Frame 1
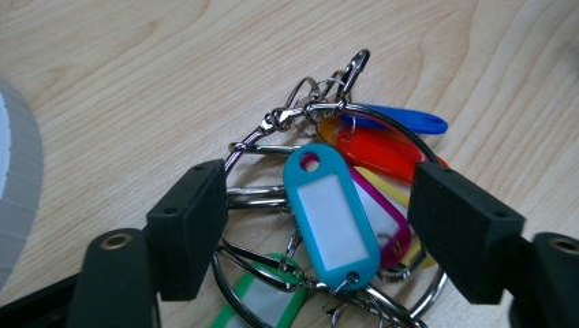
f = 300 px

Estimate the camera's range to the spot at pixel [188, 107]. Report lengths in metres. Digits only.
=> 0.132
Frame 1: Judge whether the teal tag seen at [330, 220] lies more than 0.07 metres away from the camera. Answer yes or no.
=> yes
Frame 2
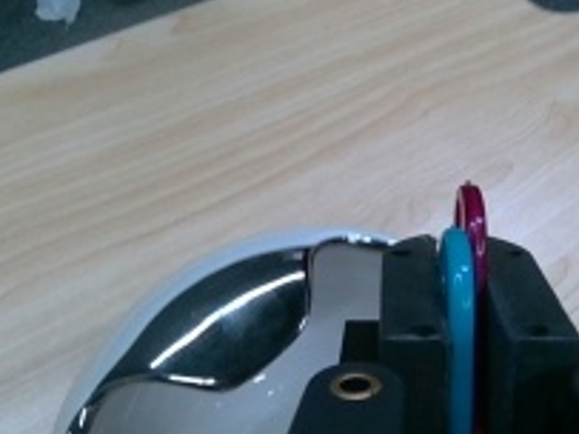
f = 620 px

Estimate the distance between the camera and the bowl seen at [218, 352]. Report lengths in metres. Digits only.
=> 0.141
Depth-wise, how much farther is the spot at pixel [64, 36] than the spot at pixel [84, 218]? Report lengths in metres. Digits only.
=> 0.953
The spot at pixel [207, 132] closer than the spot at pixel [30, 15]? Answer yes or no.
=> yes
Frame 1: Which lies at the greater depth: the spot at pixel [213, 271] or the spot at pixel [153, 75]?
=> spot at pixel [153, 75]
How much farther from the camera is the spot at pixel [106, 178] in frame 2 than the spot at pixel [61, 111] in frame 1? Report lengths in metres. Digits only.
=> 0.180
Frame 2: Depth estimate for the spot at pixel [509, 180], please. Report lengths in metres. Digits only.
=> 0.297
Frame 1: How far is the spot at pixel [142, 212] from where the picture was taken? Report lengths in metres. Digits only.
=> 0.112
